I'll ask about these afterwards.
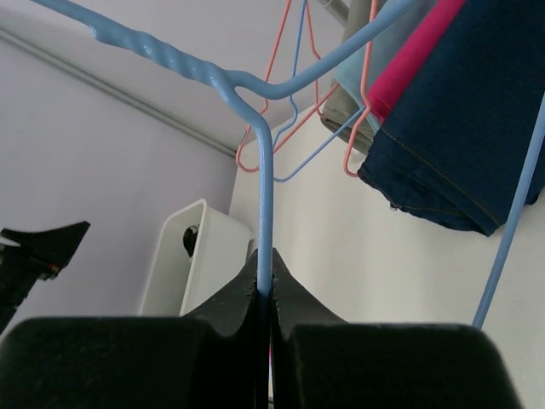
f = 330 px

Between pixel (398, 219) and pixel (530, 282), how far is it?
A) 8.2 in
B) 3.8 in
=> A) 8.2 in
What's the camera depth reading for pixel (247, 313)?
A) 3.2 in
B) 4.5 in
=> A) 3.2 in
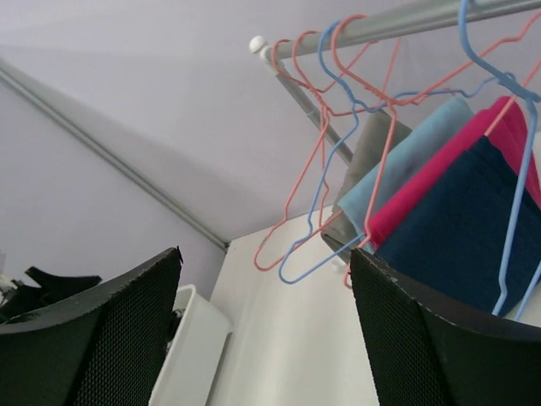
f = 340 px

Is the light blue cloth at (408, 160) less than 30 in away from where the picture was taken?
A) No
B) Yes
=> B) Yes
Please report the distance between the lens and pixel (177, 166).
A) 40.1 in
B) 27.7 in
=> A) 40.1 in
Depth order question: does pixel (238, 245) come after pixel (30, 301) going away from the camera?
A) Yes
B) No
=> A) Yes
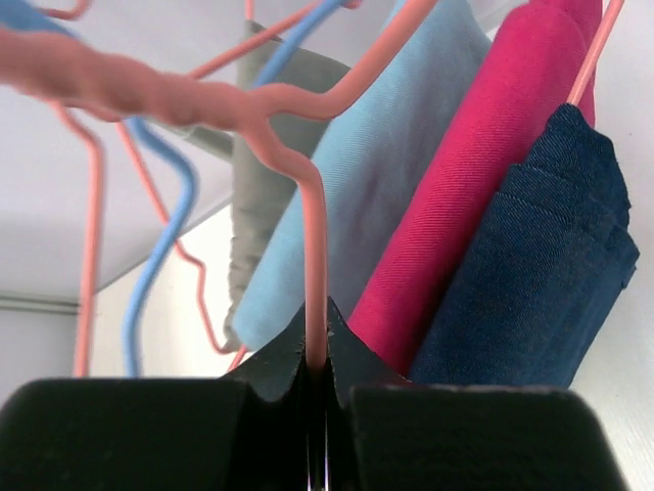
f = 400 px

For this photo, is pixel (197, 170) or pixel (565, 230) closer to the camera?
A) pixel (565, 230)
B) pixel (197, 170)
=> A) pixel (565, 230)
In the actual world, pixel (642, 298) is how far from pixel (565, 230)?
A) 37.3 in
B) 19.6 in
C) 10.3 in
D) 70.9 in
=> C) 10.3 in
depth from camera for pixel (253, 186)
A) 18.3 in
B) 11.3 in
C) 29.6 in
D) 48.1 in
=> B) 11.3 in
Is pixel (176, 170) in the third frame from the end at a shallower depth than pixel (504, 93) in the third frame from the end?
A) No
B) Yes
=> A) No
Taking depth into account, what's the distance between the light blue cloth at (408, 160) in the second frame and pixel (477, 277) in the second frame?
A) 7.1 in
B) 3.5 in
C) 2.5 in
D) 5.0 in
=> A) 7.1 in
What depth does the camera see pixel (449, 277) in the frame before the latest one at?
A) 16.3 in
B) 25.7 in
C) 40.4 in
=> A) 16.3 in
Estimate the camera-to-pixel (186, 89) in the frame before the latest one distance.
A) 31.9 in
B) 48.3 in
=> A) 31.9 in
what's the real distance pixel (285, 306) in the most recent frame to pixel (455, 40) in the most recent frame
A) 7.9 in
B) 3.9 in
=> A) 7.9 in
